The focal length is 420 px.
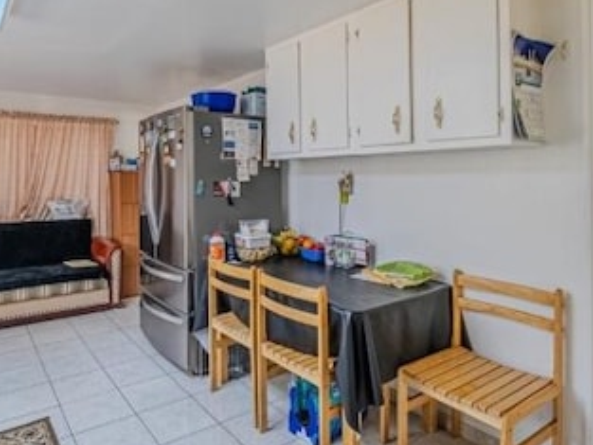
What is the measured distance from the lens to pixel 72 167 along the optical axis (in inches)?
175

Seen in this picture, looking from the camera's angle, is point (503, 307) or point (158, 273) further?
point (158, 273)

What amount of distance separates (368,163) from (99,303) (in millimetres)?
3038

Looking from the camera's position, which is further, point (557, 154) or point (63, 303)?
point (63, 303)

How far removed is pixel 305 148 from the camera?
2686 mm

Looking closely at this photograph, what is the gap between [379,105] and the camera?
223 cm

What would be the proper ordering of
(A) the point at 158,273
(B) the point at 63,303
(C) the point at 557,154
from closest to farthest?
(C) the point at 557,154 → (A) the point at 158,273 → (B) the point at 63,303

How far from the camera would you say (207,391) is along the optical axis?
107 inches

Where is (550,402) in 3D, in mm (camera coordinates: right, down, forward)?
(1058, 743, 2108)

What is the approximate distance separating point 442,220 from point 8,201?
4.16m

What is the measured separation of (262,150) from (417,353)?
168 cm

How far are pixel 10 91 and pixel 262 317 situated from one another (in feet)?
12.7

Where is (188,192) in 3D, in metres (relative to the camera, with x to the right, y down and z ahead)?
(-0.75, -0.22, 2.77)

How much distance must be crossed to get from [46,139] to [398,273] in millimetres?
3927

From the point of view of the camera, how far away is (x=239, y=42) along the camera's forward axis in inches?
109

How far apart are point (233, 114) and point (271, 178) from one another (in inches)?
22.7

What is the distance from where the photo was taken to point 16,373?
2.81 metres

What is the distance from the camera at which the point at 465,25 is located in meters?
1.85

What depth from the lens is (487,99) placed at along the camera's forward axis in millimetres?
1820

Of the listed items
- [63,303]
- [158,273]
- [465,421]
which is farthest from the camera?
[63,303]

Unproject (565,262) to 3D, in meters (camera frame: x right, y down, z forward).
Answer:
(1.12, 0.14, 2.02)

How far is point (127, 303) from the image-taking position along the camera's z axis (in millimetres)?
4376
